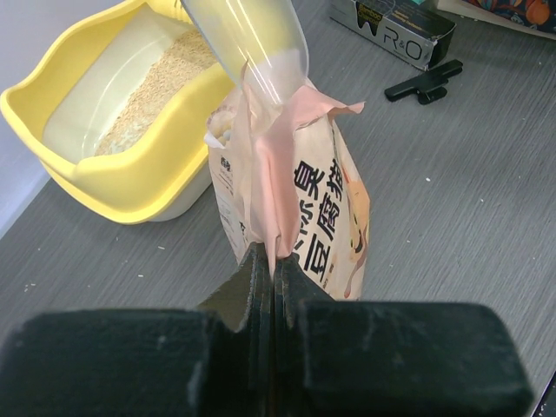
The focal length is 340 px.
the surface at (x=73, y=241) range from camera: 510 millimetres
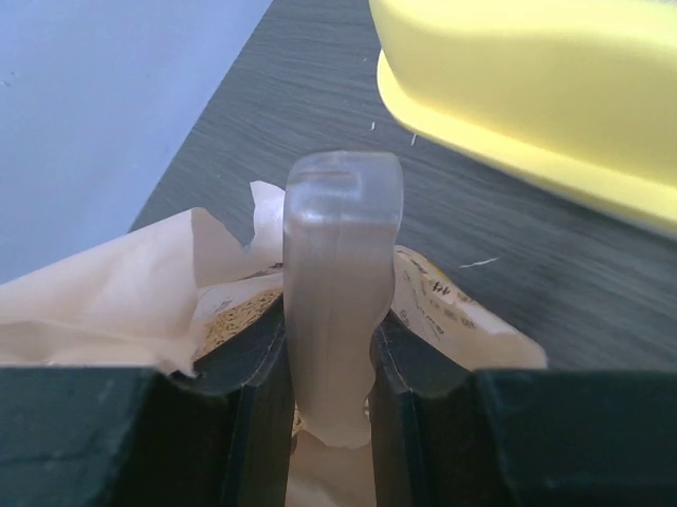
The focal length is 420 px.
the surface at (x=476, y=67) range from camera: 169 millimetres
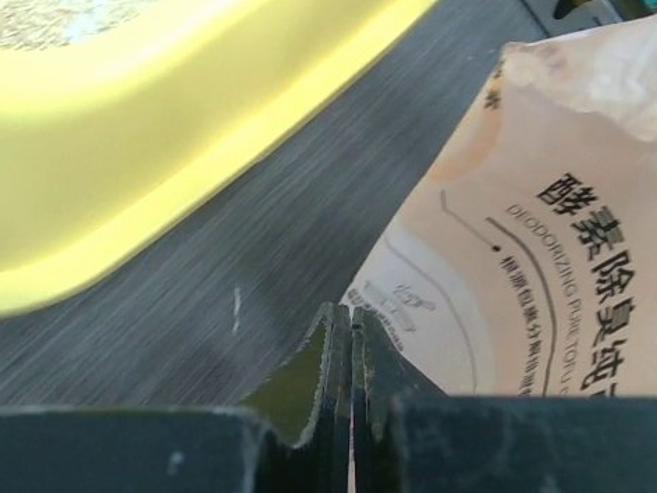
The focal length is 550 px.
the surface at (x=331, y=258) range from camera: 297 millimetres
